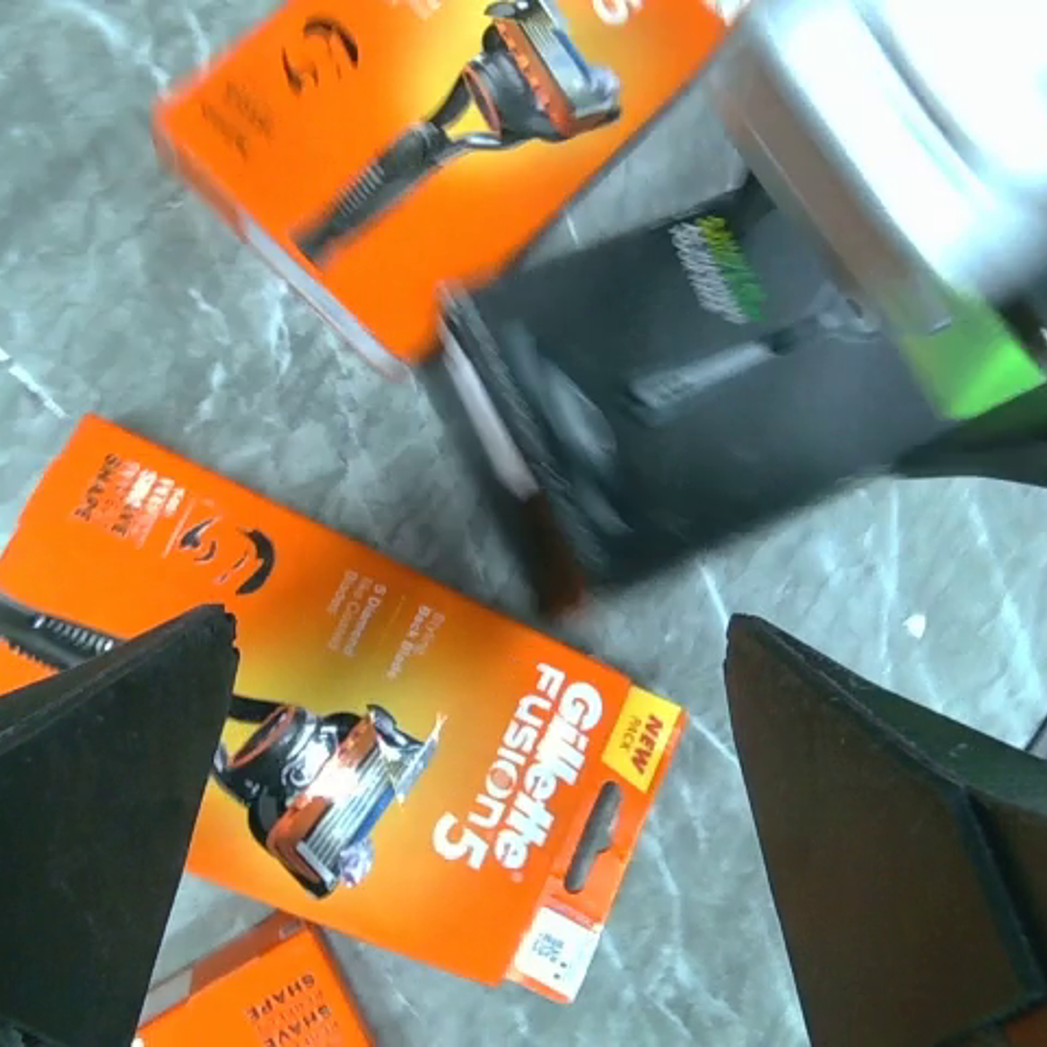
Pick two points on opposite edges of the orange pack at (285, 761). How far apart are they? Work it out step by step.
True size ≈ 9.9 cm
Edges: (224, 884), (387, 559)
Apparent size = √((387 − 224)² + (884 − 559)²) = 364 px
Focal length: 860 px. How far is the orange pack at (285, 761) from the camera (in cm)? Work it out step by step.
Depth = focal length × true size ÷ apparent size = 860 × 9.9 ÷ 364 = 23.4 cm
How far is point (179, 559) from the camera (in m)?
0.23
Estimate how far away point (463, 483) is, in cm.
28.3
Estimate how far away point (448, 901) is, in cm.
24.7
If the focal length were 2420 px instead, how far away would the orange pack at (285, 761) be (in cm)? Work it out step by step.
Depth = focal length × true size ÷ apparent size = 2420 × 9.9 ÷ 364 = 65.8 cm
